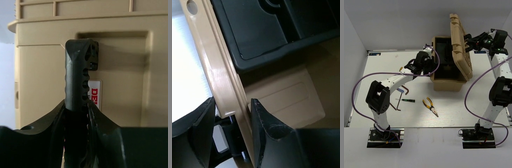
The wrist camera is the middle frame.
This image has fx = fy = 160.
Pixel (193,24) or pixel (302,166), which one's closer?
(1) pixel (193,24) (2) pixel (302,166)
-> 2
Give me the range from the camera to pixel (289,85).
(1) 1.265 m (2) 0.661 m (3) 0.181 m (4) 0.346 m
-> 4
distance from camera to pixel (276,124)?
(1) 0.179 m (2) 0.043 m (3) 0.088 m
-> 3
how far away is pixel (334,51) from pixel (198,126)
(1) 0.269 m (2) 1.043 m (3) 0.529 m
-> 1
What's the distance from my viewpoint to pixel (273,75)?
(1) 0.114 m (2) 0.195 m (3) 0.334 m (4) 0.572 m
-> 3
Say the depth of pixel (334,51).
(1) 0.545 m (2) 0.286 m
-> 2
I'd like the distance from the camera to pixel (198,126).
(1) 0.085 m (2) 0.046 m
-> 1
